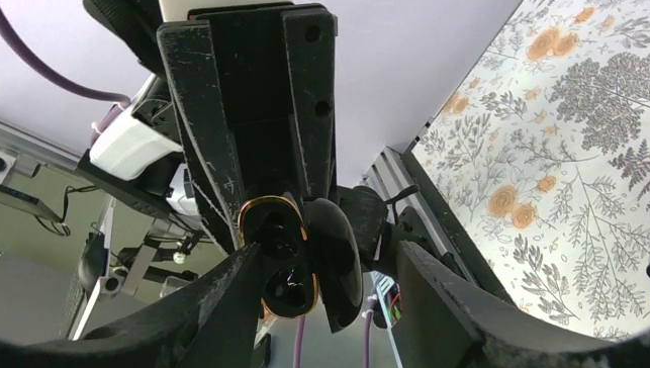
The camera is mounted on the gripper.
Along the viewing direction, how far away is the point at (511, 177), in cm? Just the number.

48.7

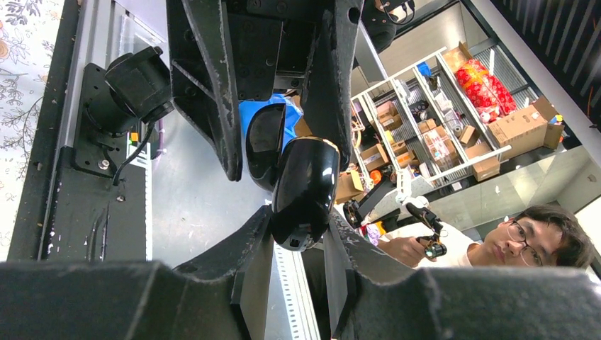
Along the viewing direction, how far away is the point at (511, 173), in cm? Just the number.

349.9

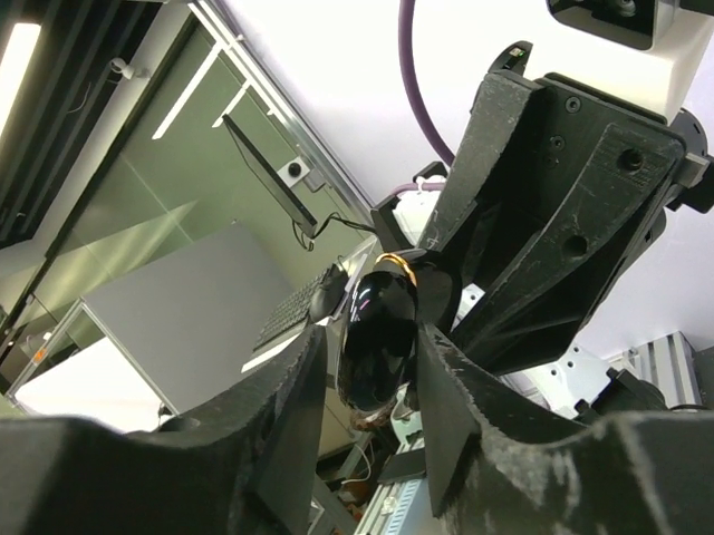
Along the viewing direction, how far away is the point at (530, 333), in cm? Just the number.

19.6

